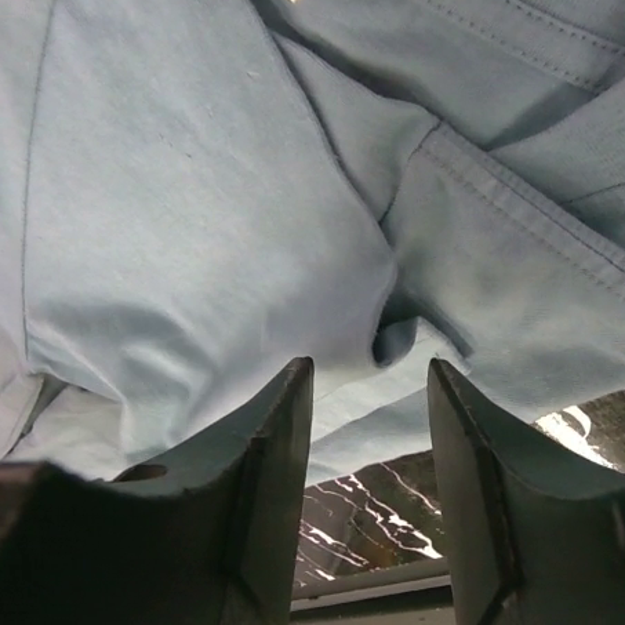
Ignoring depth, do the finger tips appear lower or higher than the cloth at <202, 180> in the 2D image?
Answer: lower
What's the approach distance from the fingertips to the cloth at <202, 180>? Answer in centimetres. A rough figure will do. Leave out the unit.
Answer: 6
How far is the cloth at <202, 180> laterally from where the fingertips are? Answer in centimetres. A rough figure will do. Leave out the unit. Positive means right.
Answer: -5
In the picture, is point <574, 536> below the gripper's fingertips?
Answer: yes
